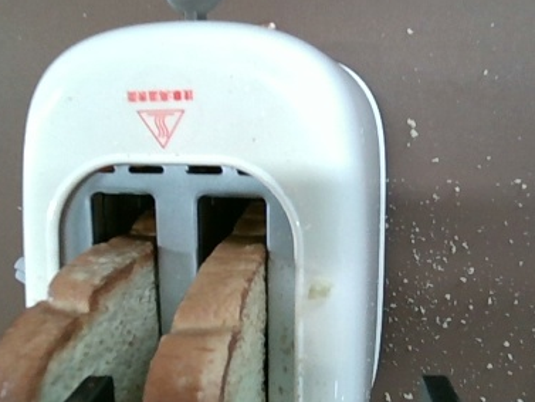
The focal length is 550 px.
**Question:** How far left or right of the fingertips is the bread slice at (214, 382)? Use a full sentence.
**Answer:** In the left-right direction, the bread slice at (214, 382) is displaced from the claw by 11 millimetres left.

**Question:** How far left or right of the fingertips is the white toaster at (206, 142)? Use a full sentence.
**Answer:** In the left-right direction, the white toaster at (206, 142) is displaced from the claw by 23 millimetres left.

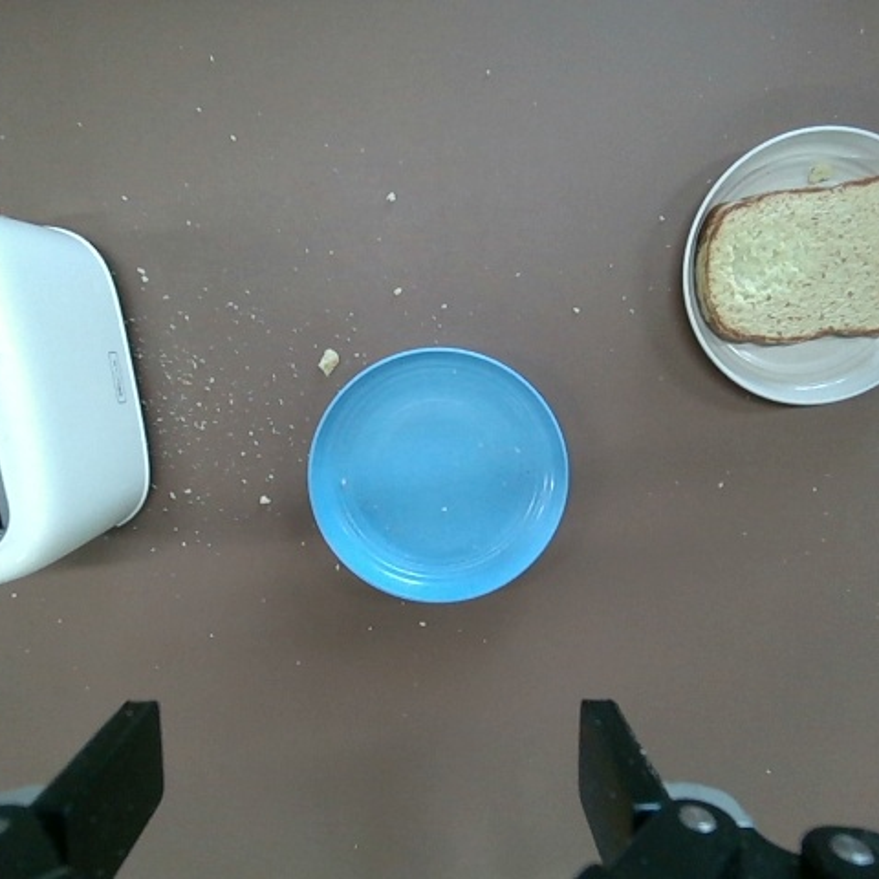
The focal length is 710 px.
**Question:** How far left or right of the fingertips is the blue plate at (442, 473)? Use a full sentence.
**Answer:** In the left-right direction, the blue plate is displaced from the claw by 28 millimetres right.

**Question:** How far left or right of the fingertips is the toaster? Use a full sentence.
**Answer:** In the left-right direction, the toaster is displaced from the claw by 211 millimetres left.

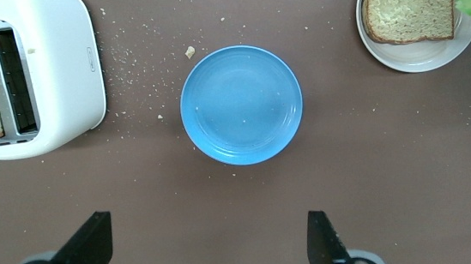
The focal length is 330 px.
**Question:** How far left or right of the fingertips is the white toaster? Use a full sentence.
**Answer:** In the left-right direction, the white toaster is displaced from the claw by 211 millimetres left.

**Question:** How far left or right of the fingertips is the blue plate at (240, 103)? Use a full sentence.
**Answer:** In the left-right direction, the blue plate is displaced from the claw by 24 millimetres right.

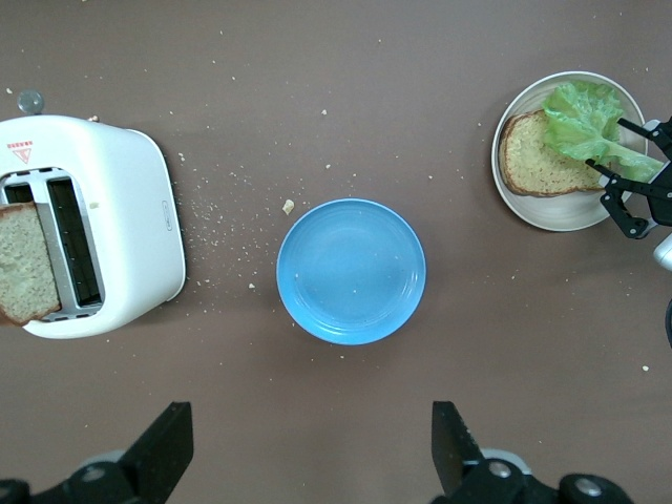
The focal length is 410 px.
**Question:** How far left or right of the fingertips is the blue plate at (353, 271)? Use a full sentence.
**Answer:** In the left-right direction, the blue plate is displaced from the claw by 28 millimetres right.

